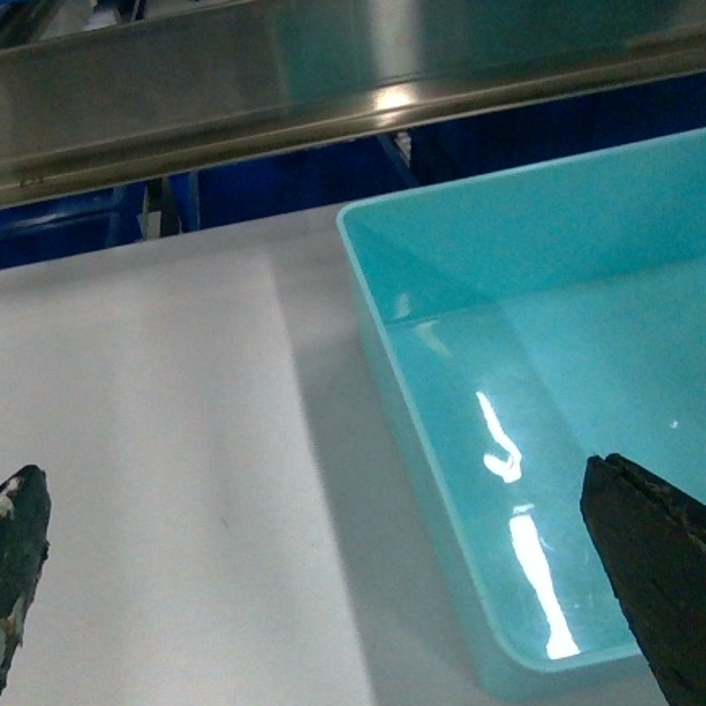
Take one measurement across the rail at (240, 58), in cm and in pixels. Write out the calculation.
Real size ~ 9.4 cm
Opposite edges: (230, 5), (260, 152)
Size in pixels = sqrt((260 - 230)**2 + (152 - 5)**2) = 150 px
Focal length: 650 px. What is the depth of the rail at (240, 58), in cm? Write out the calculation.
Depth = focal length * real size / size in pixels = 650 * 9.4 / 150 = 40.7 cm
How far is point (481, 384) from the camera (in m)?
0.389
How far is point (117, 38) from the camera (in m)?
0.393
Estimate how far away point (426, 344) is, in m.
0.414
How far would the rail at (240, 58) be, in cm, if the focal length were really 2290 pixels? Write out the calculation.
Depth = focal length * real size / size in pixels = 2290 * 9.4 / 150 = 143.5 cm
